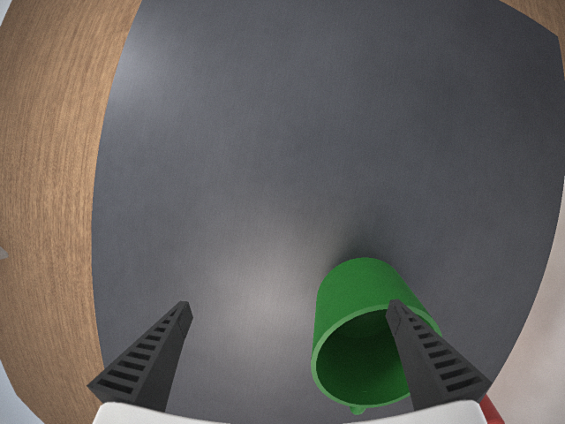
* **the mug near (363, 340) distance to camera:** 8 inches
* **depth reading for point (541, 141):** 7 inches
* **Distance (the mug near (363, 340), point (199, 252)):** 7 inches
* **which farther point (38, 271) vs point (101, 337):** Point (38, 271)
